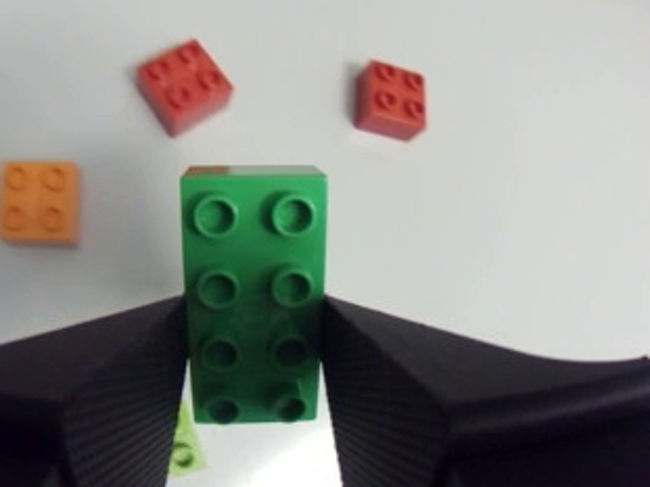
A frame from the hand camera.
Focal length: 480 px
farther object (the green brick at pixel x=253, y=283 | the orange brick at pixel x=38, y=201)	The orange brick.
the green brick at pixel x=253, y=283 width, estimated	3.0 cm.
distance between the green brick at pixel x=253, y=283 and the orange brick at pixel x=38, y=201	11.0 cm.
